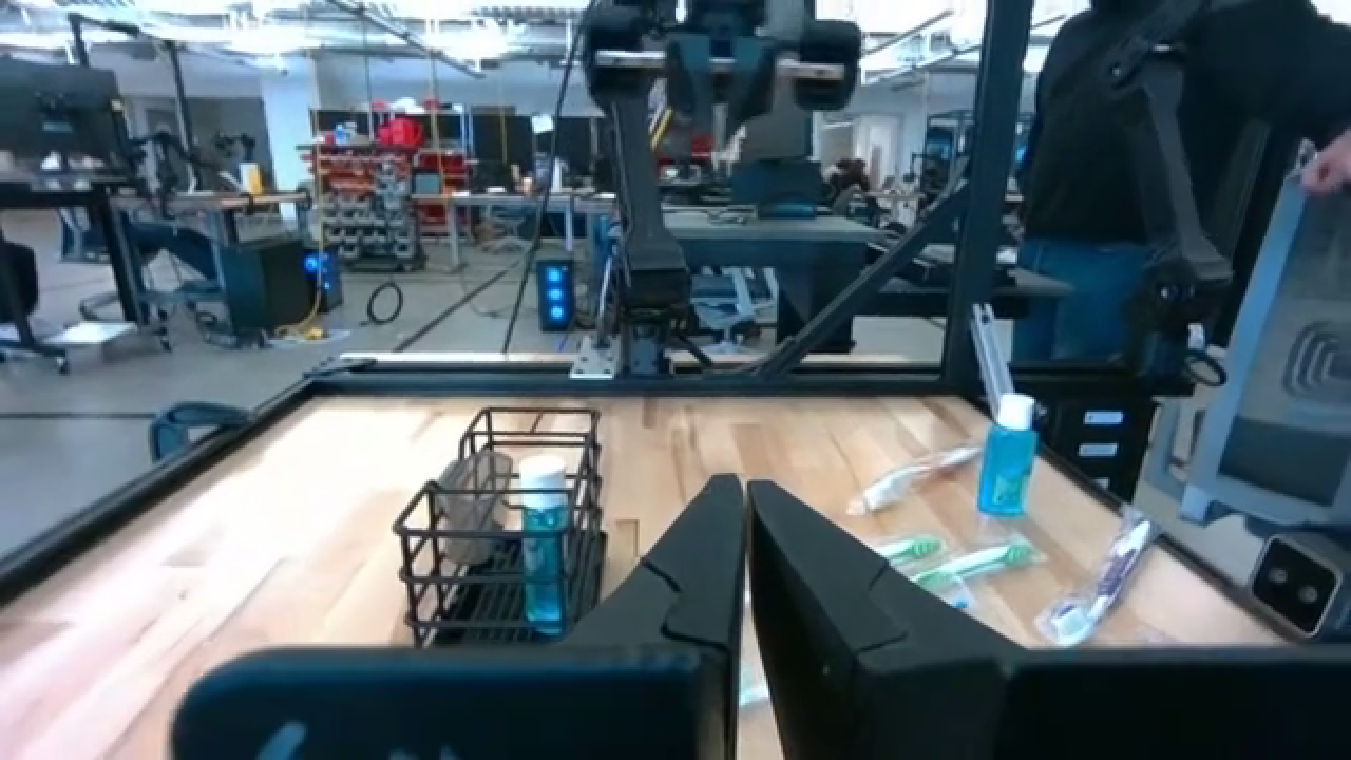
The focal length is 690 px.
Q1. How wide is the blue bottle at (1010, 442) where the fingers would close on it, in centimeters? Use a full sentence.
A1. A grasp on the blue bottle at (1010, 442) requires a jaw opening of about 3.9 centimeters.

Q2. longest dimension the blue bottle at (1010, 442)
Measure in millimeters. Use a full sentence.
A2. The estimated length of the blue bottle at (1010, 442) is 100 millimeters.

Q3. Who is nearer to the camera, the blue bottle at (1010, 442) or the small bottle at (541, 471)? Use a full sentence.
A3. Of the blue bottle at (1010, 442) and the small bottle at (541, 471), the one in front from the camera's view is the small bottle.

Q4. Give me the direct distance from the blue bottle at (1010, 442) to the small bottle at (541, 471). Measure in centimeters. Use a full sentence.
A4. distance from the blue bottle at (1010, 442) to the small bottle at (541, 471) is roughly 35.7 centimeters

